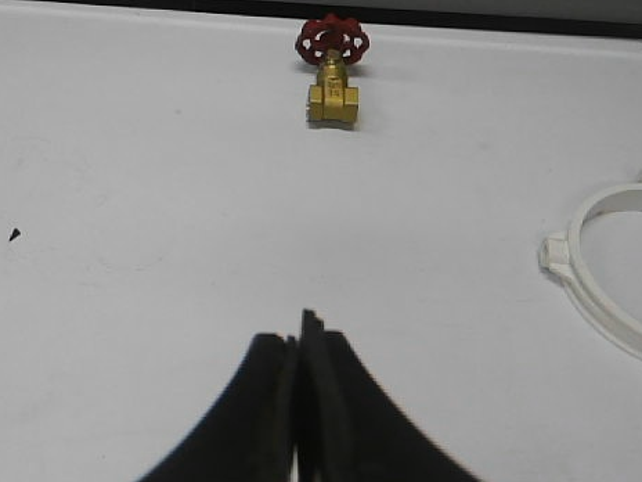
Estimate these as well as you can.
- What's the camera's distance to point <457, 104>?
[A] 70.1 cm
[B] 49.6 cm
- B
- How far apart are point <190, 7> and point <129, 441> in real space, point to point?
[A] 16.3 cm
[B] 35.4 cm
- B
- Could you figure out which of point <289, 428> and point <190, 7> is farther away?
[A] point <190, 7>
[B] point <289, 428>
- A
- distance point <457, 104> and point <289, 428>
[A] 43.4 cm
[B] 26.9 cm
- A
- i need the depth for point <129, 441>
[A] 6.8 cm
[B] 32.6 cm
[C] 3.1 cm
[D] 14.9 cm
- B
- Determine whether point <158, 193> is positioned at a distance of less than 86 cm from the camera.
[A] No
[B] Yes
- B
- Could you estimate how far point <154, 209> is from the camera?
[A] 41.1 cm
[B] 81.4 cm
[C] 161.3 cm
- A
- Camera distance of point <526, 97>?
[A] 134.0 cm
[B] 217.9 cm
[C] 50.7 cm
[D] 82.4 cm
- C
